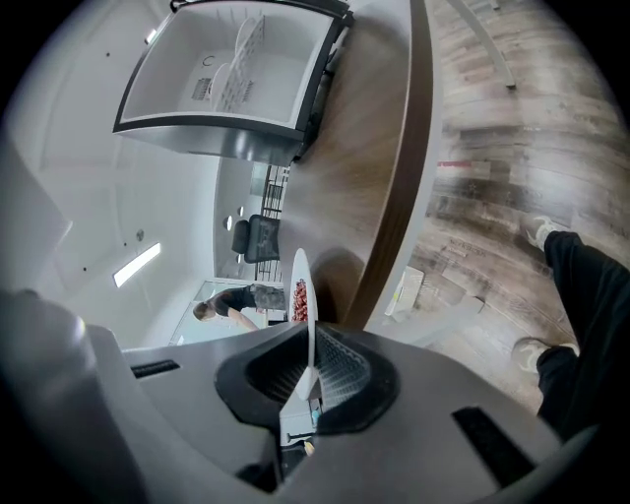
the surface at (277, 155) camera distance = 0.35 metres
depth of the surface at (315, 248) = 0.19 metres
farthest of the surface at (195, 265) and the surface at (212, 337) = the surface at (195, 265)
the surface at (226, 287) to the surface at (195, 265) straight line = 1.08 metres
